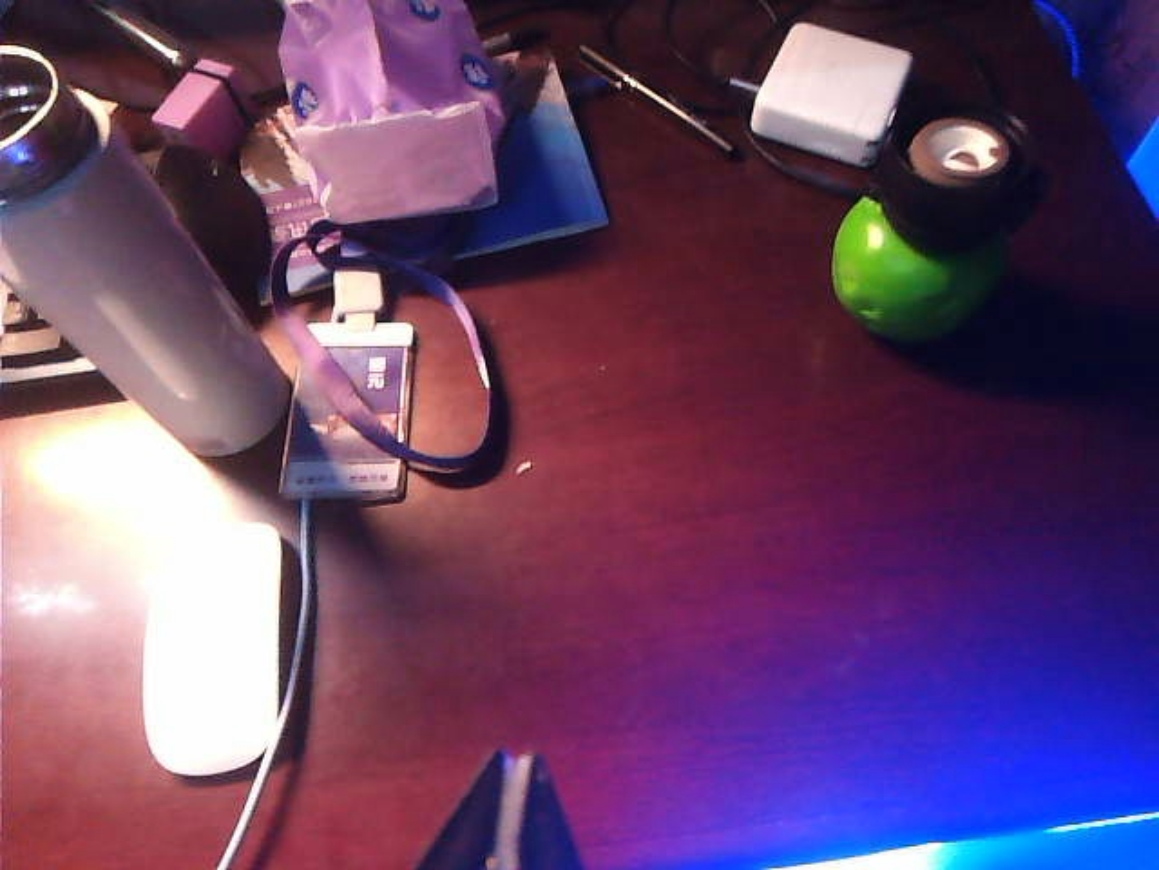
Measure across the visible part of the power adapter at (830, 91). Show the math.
Real size ~ 8.0 cm
Opposite edges: (811, 153), (848, 35)
Size in pixels = sqrt((848 - 811)**2 + (153 - 35)**2) = 124 px
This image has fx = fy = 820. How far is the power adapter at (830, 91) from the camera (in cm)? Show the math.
Depth = focal length * real size / size in pixels = 820 * 8.0 / 124 = 52.9 cm
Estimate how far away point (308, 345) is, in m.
0.449
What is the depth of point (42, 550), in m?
0.409
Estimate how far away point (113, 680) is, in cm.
37.8
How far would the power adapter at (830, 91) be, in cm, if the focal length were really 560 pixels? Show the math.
Depth = focal length * real size / size in pixels = 560 * 8.0 / 124 = 36.1 cm
